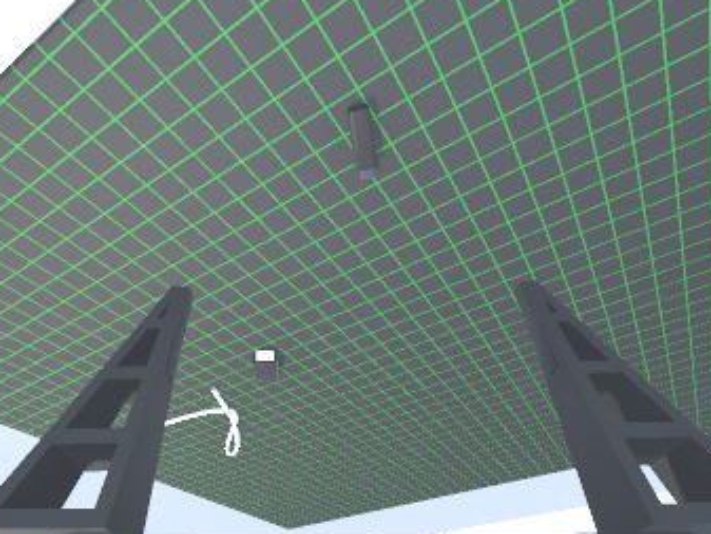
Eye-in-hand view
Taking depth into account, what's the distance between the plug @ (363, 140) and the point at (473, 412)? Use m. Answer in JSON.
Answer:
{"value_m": 0.335}
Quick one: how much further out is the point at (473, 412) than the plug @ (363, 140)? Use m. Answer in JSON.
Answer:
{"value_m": 0.240}
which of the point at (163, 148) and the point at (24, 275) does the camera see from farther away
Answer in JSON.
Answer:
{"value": "point at (24, 275)"}
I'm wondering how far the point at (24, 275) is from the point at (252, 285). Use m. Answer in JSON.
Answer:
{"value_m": 0.146}
